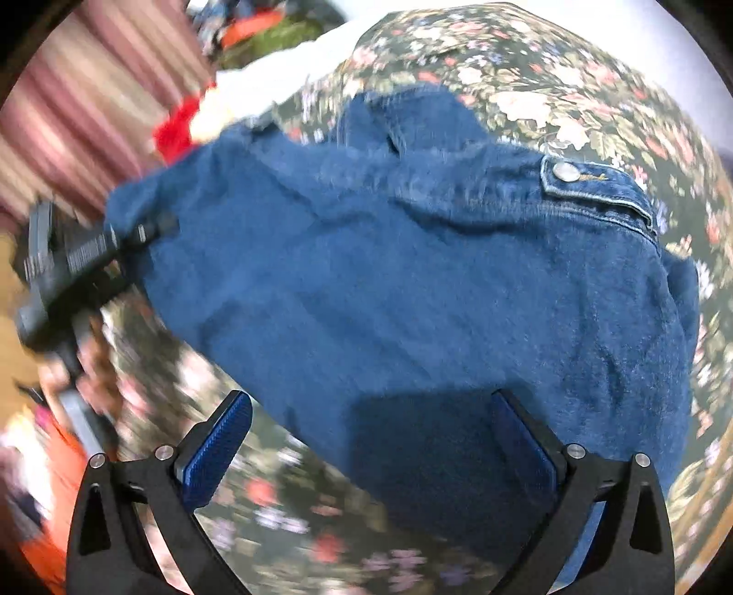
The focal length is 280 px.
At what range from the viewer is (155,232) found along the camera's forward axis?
203 mm

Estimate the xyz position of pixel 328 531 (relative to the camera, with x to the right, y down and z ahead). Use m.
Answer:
(-0.024, 0.137, 0.131)

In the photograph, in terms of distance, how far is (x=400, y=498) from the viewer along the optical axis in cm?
12.3

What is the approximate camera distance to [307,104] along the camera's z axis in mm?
294

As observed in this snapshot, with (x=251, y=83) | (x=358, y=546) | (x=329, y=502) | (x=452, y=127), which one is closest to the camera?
(x=358, y=546)

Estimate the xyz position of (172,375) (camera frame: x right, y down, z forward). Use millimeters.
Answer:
(-216, 75, 248)

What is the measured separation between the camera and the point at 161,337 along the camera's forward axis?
0.821 ft

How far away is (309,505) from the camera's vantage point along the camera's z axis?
5.75 inches

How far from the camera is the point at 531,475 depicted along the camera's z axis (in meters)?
0.067

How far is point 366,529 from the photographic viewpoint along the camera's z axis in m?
0.125

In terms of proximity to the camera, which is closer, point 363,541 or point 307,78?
point 363,541

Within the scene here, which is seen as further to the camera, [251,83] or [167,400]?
[251,83]

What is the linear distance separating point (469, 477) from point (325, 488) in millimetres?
91

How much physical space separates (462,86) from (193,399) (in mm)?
467

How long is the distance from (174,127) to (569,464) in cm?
68.2

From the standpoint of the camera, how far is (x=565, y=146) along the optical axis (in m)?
0.157

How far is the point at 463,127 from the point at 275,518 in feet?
1.039
